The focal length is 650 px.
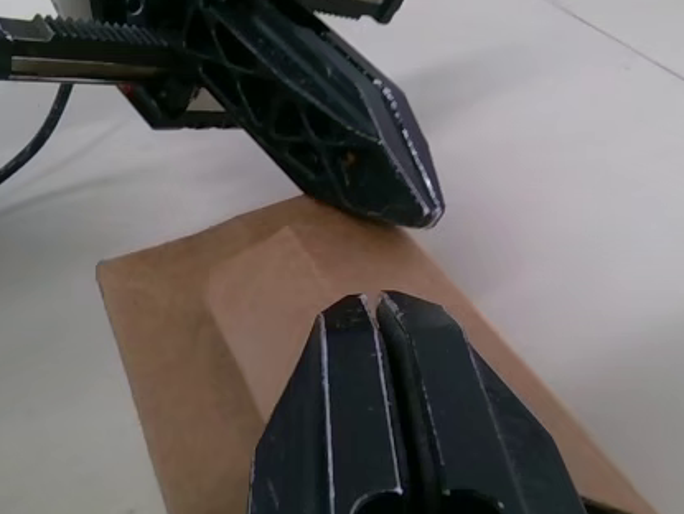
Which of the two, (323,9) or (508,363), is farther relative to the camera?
(323,9)

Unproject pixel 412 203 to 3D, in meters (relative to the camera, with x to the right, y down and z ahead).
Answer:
(0.014, -0.011, 0.134)

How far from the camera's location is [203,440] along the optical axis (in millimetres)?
105

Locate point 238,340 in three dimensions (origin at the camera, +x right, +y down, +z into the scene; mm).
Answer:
(-19, 15, 117)

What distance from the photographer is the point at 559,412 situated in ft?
0.340

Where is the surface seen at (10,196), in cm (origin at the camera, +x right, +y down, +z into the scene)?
(-13.7, -2.5, 26.2)

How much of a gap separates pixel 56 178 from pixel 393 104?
183 millimetres

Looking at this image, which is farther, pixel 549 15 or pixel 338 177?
pixel 549 15

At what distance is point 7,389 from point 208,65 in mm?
119

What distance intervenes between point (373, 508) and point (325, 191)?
0.099 meters

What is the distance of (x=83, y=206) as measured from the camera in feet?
0.834

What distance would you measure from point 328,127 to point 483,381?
8.2cm

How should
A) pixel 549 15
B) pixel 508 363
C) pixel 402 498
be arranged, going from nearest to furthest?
pixel 402 498
pixel 508 363
pixel 549 15

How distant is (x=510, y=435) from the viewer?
6.5cm

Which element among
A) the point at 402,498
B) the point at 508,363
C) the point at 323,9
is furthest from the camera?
the point at 323,9

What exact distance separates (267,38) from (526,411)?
108 mm

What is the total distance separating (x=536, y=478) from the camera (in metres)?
0.061

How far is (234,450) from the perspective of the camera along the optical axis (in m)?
0.103

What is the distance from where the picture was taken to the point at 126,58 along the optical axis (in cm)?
15.3

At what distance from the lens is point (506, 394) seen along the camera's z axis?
0.071 m

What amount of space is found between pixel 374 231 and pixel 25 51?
0.277ft

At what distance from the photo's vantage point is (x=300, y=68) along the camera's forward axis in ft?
0.461

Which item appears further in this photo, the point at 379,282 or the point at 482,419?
the point at 379,282
